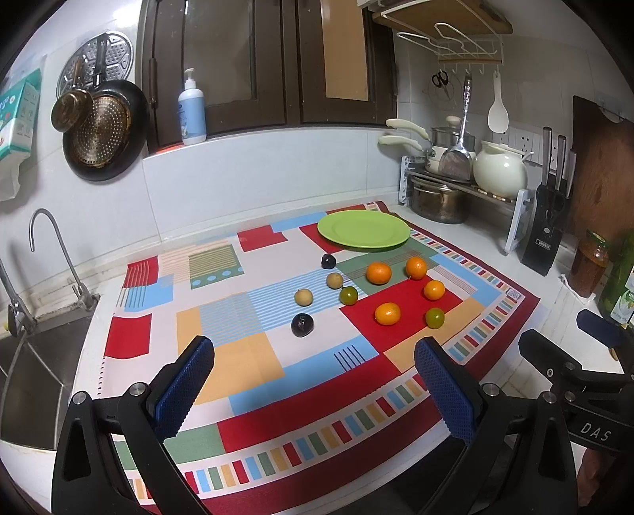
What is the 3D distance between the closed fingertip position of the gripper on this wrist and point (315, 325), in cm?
20.6

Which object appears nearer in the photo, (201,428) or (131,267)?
(201,428)

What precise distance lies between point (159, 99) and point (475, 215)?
3.297 ft

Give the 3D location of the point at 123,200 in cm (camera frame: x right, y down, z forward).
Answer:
(-43.6, -15.5, 41.6)

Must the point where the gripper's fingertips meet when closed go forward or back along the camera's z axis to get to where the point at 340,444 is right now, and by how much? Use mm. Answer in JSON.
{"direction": "forward", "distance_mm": 59}

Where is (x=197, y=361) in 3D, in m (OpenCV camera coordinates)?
(-0.048, 0.038, 0.087)

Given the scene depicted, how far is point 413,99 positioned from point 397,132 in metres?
0.144

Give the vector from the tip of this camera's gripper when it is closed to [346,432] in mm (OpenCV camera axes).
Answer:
(32, 127, 70)

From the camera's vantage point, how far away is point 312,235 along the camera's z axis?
0.579 meters

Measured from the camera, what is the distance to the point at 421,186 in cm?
63.1

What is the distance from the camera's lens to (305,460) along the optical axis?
176 mm

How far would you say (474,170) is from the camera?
0.496 m

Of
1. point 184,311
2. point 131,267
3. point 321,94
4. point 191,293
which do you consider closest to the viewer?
point 184,311

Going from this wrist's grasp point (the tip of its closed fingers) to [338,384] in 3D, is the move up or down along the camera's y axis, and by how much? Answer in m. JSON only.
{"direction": "down", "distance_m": 0.095}

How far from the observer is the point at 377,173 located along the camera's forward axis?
69.8 centimetres

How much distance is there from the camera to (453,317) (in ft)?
1.059

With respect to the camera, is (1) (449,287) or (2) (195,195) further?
(2) (195,195)

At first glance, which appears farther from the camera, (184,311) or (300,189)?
(300,189)

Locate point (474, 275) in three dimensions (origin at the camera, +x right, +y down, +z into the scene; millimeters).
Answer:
(317, 15, 410)

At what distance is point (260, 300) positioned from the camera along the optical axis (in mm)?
380

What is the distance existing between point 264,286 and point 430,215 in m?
0.521

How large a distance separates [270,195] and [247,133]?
17.2cm

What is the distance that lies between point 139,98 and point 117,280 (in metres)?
0.424

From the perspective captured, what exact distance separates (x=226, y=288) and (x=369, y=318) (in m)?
0.249

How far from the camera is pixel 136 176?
0.409 m

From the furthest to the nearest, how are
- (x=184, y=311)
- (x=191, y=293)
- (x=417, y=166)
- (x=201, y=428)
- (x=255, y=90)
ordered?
(x=417, y=166) > (x=255, y=90) > (x=191, y=293) > (x=184, y=311) > (x=201, y=428)

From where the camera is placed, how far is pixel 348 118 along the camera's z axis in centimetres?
63.5
